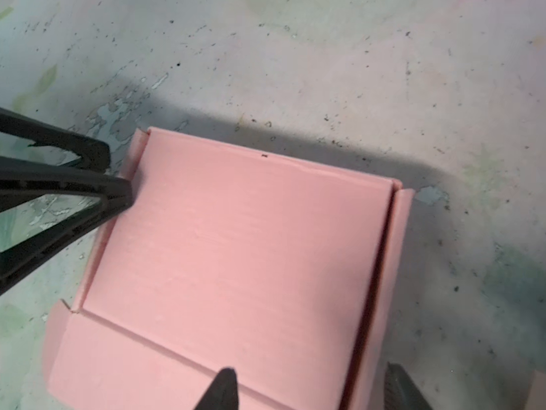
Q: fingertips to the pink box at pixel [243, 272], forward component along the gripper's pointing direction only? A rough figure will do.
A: Looks like 7 centimetres.
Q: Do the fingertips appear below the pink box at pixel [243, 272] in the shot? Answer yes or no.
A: Yes.
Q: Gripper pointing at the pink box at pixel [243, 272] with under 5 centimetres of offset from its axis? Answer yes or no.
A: yes
